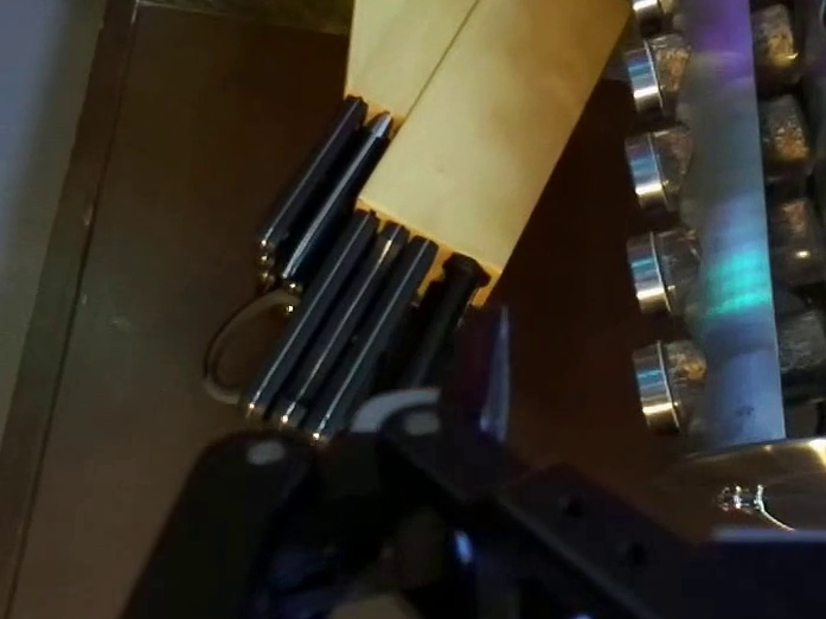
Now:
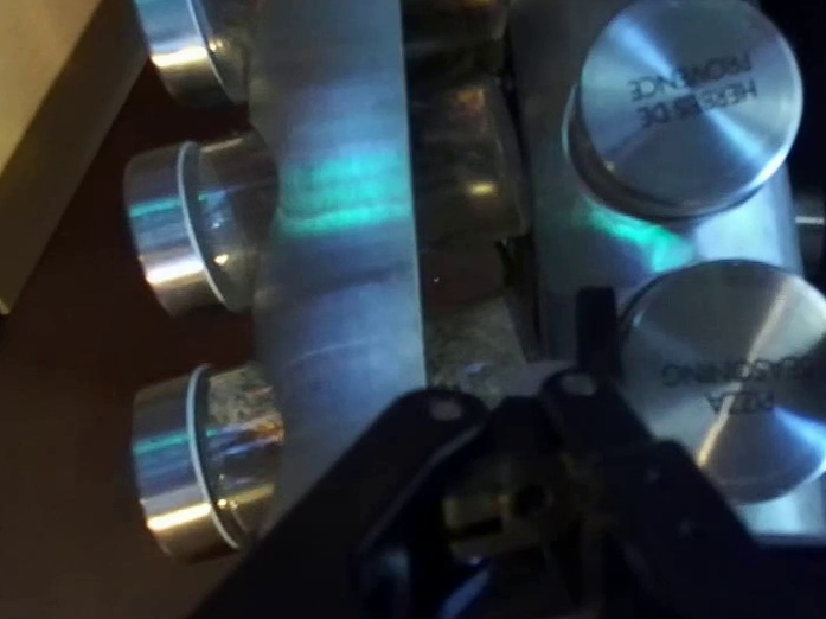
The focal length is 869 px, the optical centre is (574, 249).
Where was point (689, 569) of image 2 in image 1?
on the gripper
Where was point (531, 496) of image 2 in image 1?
on the gripper
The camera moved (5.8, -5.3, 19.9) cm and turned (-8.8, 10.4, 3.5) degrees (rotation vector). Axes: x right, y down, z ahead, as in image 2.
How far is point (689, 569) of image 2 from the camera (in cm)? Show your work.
Match in image 1: it moves with the camera, so can't triangulate
Depth ~ 8.1 cm
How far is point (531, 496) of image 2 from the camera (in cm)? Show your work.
Match in image 1: it moves with the camera, so can't triangulate
Depth ~ 11.9 cm
